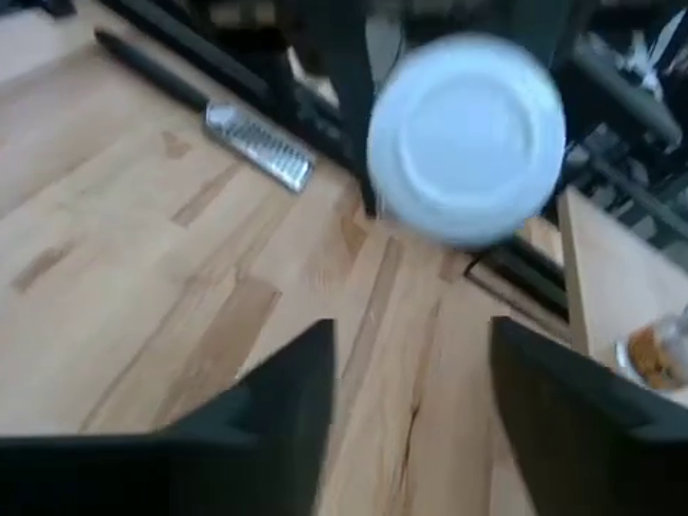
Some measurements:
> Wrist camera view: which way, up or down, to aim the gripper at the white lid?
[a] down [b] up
b
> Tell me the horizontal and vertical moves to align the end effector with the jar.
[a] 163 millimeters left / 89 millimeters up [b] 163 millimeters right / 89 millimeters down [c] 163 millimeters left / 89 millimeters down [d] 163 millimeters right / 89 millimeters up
b
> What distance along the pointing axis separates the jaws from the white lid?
12 millimeters
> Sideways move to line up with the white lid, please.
10 millimeters right
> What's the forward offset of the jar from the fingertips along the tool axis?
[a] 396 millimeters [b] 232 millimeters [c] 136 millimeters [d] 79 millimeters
c
